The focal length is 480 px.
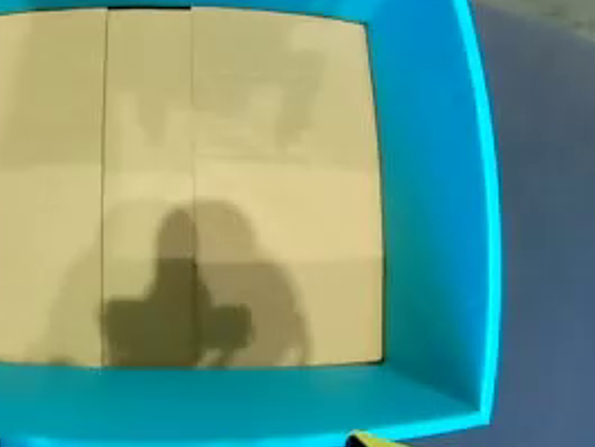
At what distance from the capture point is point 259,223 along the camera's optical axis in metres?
0.344

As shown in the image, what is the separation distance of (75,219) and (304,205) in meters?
0.167

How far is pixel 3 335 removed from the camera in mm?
288

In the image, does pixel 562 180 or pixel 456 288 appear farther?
pixel 562 180

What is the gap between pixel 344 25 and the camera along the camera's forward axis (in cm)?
37.4

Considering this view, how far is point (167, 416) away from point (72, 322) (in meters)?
0.129

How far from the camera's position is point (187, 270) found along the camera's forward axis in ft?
1.077

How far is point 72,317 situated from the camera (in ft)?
0.997

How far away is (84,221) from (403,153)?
233 mm

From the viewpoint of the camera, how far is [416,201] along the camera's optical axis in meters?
0.320

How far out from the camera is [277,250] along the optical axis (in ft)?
1.137

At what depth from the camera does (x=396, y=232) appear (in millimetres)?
348

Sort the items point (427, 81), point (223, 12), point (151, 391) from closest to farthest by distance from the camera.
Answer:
1. point (151, 391)
2. point (427, 81)
3. point (223, 12)

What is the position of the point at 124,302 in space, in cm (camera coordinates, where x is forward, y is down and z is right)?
(31.5, 5.5, -12.1)

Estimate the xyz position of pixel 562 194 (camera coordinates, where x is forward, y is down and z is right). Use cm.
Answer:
(43.3, -3.4, 27.5)

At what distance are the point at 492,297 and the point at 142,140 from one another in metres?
0.253

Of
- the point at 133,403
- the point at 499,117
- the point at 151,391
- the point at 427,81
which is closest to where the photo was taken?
the point at 133,403

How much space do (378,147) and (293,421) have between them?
0.744ft

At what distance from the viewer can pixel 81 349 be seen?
304 millimetres

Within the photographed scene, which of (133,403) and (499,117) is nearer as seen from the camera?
(133,403)

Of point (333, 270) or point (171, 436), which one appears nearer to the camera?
point (171, 436)

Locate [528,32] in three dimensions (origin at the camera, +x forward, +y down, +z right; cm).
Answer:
(44.2, -20.3, 26.1)

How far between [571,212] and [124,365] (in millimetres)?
444
